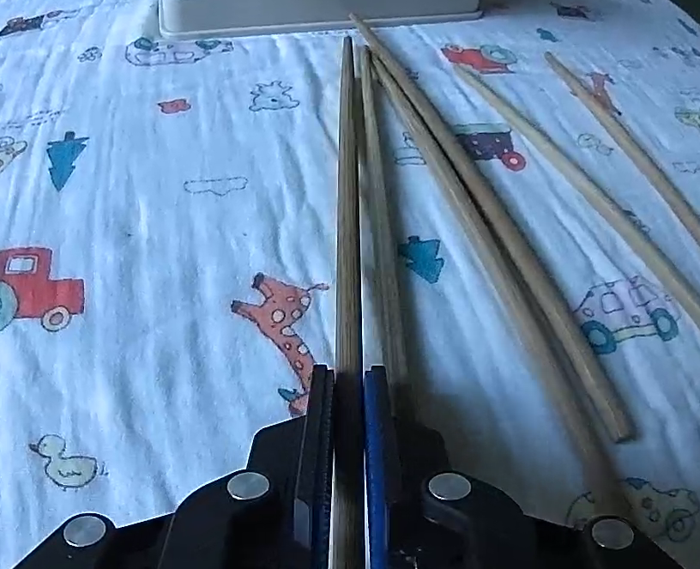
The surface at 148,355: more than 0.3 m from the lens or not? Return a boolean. false
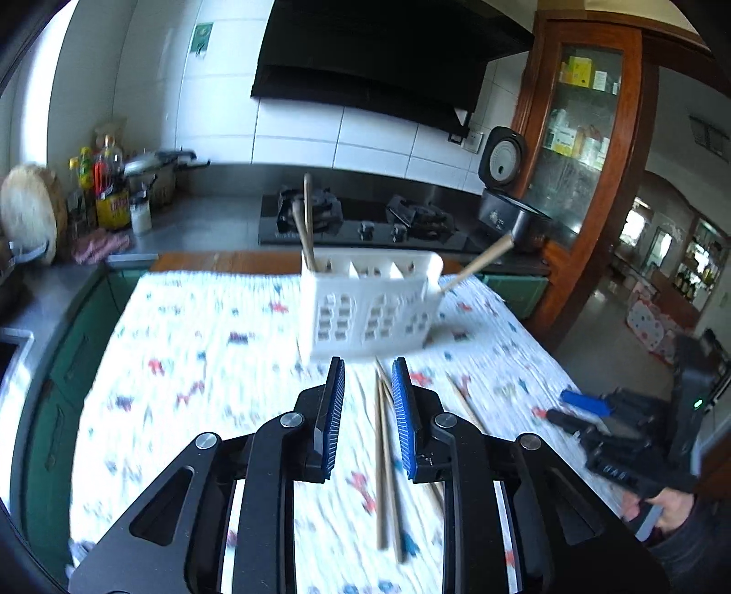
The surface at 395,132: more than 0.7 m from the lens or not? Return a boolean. true
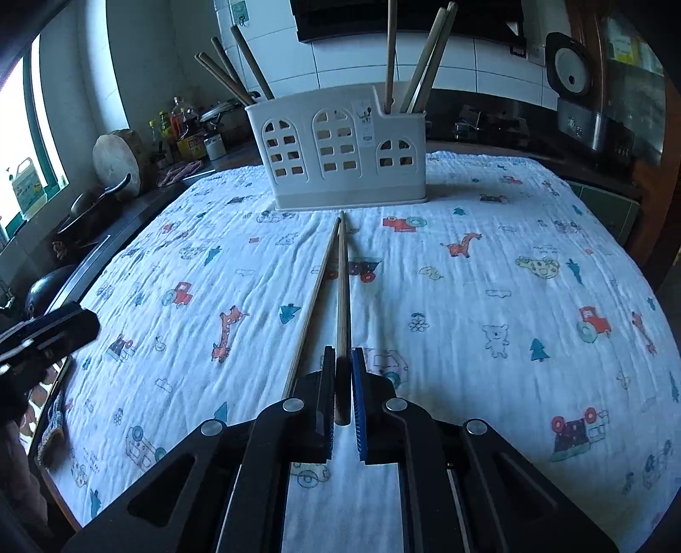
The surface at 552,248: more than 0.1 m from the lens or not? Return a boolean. true
